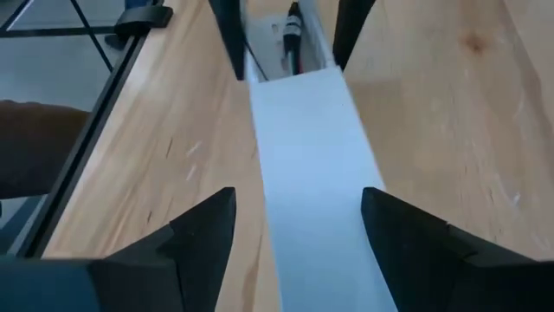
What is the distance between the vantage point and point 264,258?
0.520 ft

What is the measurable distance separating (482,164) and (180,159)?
0.19 m

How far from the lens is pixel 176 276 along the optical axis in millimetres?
55

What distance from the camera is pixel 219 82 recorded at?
0.23 m

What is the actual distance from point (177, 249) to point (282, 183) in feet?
0.21

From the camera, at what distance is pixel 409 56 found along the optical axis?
0.22 metres

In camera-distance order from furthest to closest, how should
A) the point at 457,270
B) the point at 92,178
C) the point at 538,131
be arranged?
the point at 92,178
the point at 538,131
the point at 457,270

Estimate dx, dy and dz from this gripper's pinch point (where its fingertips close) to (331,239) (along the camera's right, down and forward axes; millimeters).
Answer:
(10, 12, -5)

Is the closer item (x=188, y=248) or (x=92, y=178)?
(x=188, y=248)

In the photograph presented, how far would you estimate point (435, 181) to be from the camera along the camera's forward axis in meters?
0.17

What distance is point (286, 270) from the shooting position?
10.2 cm

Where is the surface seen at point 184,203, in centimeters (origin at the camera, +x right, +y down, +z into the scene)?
(-5.9, 3.0, 18.2)

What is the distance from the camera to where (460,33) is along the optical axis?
0.723ft

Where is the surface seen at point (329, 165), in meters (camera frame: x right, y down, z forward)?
(0.023, 0.004, 0.121)

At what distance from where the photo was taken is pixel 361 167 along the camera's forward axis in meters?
0.12

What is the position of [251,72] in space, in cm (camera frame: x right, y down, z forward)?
(-1.5, -4.9, 16.7)

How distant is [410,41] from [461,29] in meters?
0.04

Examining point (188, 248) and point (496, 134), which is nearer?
point (188, 248)

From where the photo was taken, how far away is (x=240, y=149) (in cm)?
19.6

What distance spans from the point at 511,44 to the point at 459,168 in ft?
0.39

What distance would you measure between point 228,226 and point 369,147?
0.226ft

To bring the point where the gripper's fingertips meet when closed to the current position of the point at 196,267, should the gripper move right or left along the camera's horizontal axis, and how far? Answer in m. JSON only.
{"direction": "left", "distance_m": 0.029}

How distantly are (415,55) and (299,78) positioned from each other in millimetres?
122

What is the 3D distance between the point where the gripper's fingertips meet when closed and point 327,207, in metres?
0.01

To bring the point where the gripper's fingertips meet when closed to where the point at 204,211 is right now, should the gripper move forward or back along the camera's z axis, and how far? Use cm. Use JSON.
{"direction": "back", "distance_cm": 2.7}

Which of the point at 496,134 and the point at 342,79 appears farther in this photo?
the point at 496,134

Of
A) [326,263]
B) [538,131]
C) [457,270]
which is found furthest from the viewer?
[538,131]
